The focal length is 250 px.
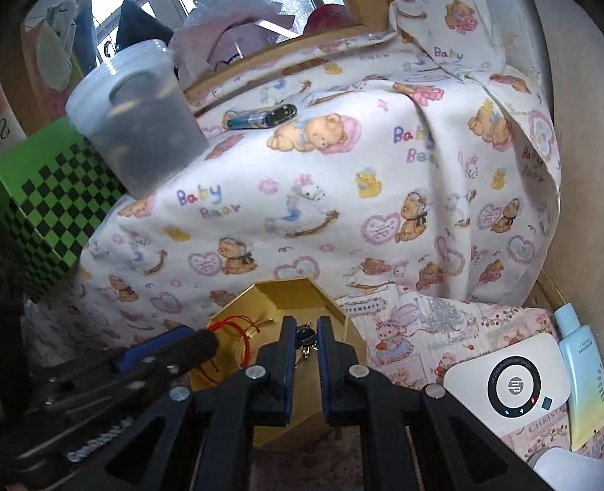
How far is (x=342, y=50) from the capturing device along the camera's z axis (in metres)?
0.17

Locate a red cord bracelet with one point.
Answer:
(235,325)

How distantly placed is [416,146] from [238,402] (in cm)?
15.1

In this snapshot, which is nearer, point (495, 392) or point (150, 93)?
point (495, 392)

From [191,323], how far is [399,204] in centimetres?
22.0

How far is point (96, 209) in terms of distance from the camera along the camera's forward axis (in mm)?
192

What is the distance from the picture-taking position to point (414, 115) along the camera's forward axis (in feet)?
0.37

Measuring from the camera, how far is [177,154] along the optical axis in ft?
0.50

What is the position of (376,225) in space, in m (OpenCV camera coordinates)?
(0.048, -0.013, 0.155)

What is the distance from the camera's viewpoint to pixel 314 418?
101 mm

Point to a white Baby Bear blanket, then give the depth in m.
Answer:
[348,189], 0.138 m

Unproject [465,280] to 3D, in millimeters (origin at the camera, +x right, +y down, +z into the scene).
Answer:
(126, 25, 160)

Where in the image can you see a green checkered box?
(52,213)

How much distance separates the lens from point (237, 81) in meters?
0.19

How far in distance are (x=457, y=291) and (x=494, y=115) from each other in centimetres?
13.6

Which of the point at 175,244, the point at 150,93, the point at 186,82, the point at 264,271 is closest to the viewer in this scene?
the point at 150,93

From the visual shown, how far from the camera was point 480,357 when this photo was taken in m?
0.12

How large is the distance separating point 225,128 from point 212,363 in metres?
0.20

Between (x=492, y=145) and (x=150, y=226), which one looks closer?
(x=492, y=145)

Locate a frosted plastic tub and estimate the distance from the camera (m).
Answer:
(139, 115), 0.122 m

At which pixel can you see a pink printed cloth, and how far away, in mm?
[409,331], 160 mm

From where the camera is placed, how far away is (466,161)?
0.403 feet
